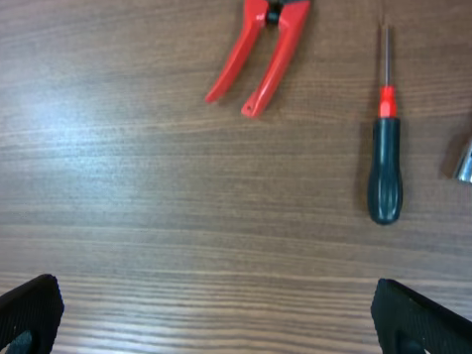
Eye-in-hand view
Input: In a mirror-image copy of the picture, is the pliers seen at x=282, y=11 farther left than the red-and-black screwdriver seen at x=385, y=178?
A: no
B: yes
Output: A: no
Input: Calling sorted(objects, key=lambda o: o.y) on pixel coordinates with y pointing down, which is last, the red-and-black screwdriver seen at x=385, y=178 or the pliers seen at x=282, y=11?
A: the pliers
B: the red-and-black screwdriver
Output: B: the red-and-black screwdriver
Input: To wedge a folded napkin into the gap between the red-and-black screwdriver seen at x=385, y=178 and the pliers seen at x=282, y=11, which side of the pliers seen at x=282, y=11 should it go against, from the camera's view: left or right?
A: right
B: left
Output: A: right
